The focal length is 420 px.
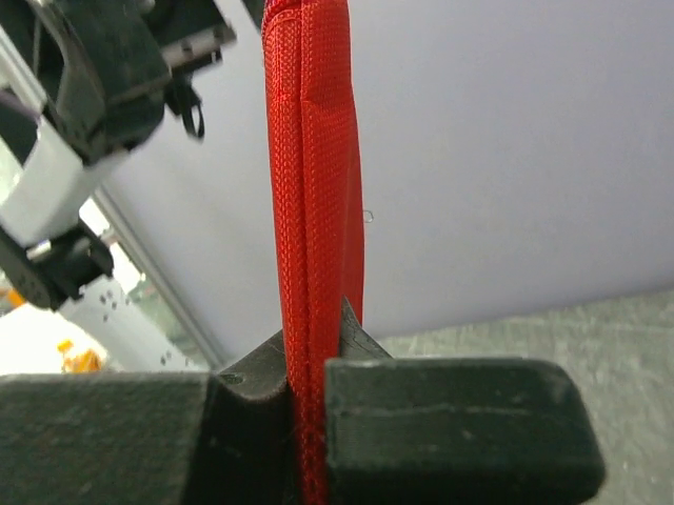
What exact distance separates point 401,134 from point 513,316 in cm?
33.5

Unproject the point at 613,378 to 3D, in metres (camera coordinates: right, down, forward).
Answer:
(0.311, 0.149, 0.474)

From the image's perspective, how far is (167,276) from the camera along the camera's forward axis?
892 mm

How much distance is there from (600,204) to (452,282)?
239mm

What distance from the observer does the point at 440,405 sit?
33 mm

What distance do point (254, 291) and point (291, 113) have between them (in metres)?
0.774

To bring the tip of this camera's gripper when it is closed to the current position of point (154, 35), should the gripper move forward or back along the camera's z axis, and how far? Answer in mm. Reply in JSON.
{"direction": "forward", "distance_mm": 70}

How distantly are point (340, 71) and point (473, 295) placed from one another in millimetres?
627

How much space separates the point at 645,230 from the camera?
1.813ft

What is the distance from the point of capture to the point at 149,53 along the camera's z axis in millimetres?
212

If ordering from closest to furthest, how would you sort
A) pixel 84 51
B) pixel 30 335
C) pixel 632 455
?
pixel 84 51 → pixel 632 455 → pixel 30 335

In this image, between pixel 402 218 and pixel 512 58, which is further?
pixel 402 218

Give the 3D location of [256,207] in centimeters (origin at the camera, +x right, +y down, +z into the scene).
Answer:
(-15.8, -7.5, 74.0)

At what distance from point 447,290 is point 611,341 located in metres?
0.242

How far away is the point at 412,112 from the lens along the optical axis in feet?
1.893

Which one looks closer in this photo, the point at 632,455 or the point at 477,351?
the point at 632,455

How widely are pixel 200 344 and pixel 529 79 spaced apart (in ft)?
2.636

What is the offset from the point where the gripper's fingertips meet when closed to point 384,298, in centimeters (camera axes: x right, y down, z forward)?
(7.4, 6.9, 58.6)

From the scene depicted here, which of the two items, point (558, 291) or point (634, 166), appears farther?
point (558, 291)

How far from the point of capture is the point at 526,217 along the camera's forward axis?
59.2 centimetres

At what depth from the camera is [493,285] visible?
656 mm

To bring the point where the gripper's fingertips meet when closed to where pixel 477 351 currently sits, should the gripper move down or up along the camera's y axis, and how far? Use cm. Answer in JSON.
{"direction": "down", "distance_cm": 13.5}

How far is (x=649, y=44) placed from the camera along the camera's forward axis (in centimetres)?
46.6

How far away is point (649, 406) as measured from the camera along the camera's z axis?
1.403 feet

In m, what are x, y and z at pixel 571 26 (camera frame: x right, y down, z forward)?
(0.265, -0.261, 0.479)

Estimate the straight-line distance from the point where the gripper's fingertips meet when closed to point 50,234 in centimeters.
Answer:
41.4

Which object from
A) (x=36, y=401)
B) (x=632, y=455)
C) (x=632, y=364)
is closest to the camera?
(x=36, y=401)
